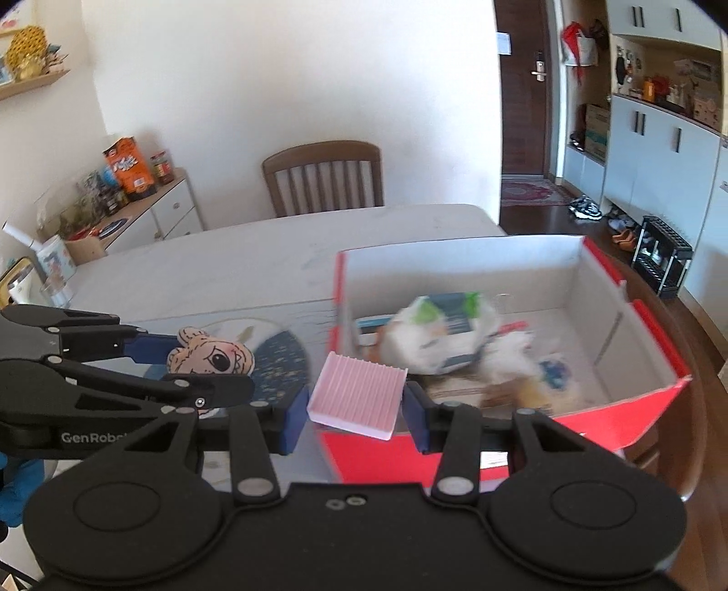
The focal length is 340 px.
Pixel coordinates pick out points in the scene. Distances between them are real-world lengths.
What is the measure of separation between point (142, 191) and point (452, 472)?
1399 millimetres

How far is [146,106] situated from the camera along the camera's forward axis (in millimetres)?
1004

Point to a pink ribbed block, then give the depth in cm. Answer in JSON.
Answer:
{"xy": [357, 393], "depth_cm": 14.8}

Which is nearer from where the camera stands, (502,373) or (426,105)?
(502,373)

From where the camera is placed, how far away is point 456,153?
118.6 cm

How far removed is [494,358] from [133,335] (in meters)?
0.278

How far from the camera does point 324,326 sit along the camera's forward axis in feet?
1.402

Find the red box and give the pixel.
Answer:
[655,400]

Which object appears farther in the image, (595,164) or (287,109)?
(595,164)

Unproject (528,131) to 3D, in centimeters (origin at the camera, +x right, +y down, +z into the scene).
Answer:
(153.9, -161.4, 244.1)

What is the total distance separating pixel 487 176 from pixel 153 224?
4.267ft

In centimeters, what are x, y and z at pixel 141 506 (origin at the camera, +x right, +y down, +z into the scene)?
(-3.8, 3.5, 4.4)

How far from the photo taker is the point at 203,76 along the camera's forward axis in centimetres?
96.0

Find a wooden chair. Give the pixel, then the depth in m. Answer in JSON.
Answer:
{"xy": [323, 177], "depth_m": 1.234}

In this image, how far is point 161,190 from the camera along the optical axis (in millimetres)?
1107

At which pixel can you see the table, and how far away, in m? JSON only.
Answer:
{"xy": [219, 259], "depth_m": 0.607}

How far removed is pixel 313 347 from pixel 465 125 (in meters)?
1.134

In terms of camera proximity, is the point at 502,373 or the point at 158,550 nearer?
the point at 158,550

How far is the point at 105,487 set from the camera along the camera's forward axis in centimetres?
4.4

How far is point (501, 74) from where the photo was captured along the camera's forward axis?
6.960 feet

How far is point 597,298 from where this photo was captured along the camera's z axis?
0.974 ft
